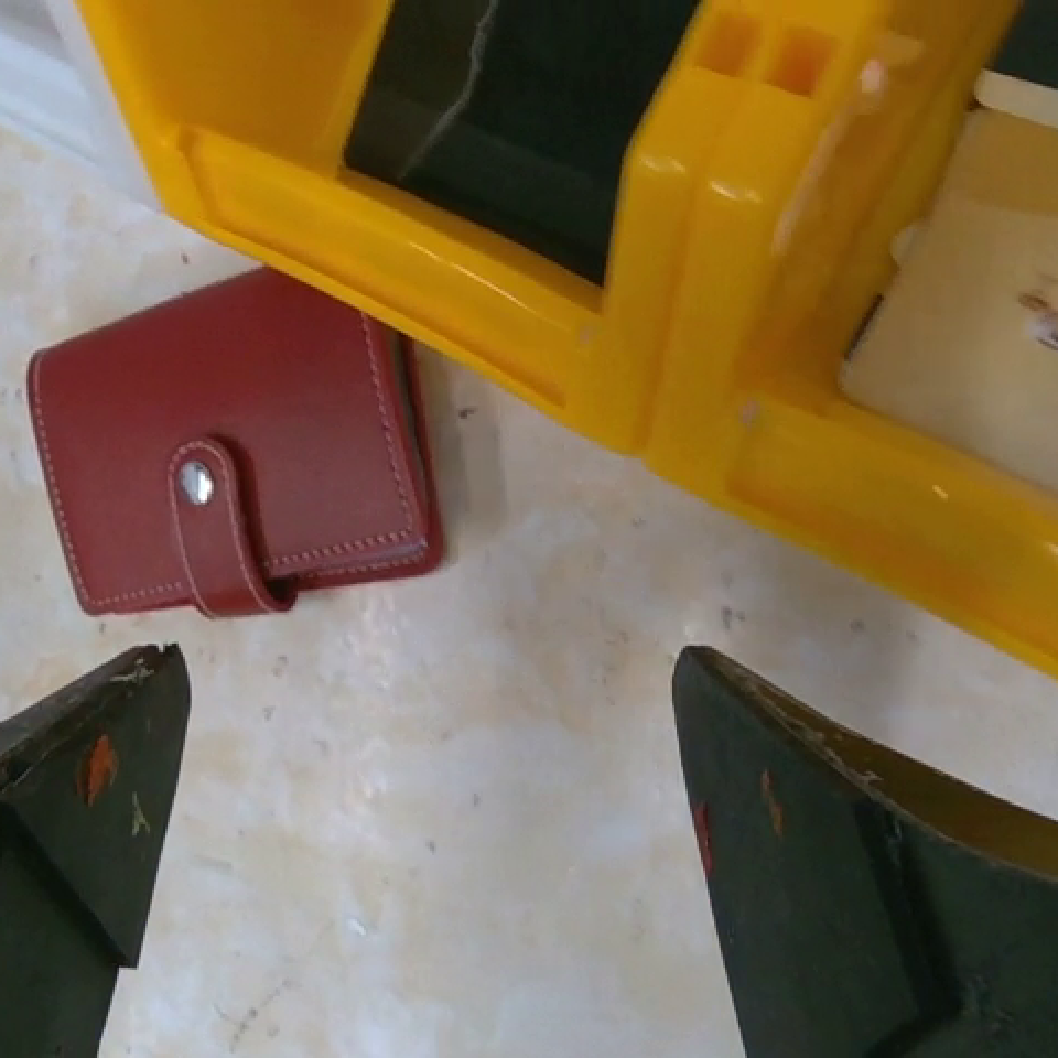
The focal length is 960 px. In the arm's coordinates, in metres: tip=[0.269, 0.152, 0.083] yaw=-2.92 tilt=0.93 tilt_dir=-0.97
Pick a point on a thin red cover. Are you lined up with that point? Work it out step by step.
Thin red cover: pixel (256, 375)
Going straight down, the gripper lands at: (569, 620)
Error right in the picture ≈ -0.067 m
Error up in the picture ≈ 0.055 m
Picture right, in the arm's axes = (cos(yaw), sin(yaw)) = (cos(-2.92), sin(-2.92)) = (-0.976, -0.220)
Picture up, in the arm's axes = (-sin(yaw), cos(yaw)) = (0.220, -0.976)
Move = error right × picture right + error up × picture up = -0.067 × (-0.976, -0.220) + 0.055 × (0.220, -0.976) = (0.077, -0.039) m
Target = tip + move = (0.269, 0.152) + (0.077, -0.039) = (0.346, 0.113) m
Distance to move = √(0.077² + (-0.039)²) = 0.086 m
Lined up (within 0.02 m)? 0.086 ≥ 0.02, so no
